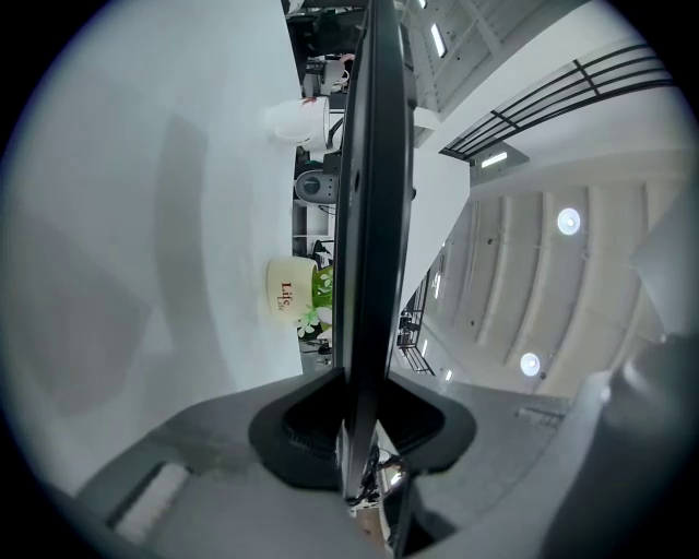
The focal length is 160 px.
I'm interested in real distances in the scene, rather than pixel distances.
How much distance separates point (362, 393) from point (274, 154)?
0.37m

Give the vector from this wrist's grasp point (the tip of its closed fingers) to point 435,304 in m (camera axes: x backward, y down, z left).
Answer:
(-7.299, 0.939, -3.863)

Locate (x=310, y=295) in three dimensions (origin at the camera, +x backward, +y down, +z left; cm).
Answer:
(-27.4, 2.0, 7.4)

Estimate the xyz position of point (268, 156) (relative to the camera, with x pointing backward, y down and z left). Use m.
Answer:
(-0.221, -0.217, 0.147)

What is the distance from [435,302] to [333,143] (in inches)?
295.54

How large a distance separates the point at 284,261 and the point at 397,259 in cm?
25.2

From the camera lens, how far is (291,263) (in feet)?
0.90

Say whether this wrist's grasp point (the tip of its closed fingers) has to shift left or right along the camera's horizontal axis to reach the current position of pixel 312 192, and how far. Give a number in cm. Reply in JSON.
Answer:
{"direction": "left", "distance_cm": 40.3}

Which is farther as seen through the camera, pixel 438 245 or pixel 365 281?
pixel 438 245

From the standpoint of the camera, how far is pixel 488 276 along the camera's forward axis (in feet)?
15.57

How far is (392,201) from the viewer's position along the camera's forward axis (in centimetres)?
6.5

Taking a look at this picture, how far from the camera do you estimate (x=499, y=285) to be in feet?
14.19

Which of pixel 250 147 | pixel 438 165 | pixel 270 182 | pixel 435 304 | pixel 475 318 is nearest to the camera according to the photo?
pixel 250 147

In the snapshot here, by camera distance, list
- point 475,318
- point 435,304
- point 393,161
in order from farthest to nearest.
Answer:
1. point 435,304
2. point 475,318
3. point 393,161

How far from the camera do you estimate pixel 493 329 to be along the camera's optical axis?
173.54 inches

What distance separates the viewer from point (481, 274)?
5.08 meters

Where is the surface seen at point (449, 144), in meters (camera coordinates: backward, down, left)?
(-2.576, -2.943, -2.007)

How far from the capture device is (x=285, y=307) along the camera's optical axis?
27.2 centimetres

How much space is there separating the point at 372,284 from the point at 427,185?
12.228 ft

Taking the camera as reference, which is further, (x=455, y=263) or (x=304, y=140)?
(x=455, y=263)

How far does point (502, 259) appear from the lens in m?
4.16

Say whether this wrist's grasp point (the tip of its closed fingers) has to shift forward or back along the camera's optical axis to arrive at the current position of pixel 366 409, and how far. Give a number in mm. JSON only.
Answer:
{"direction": "back", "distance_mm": 32}

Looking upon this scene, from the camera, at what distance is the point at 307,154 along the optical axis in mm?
2094

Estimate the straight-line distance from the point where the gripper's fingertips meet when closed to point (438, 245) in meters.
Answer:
3.73

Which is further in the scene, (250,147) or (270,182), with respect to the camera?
(270,182)

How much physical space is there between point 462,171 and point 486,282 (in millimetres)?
3852

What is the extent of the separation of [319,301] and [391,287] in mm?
224
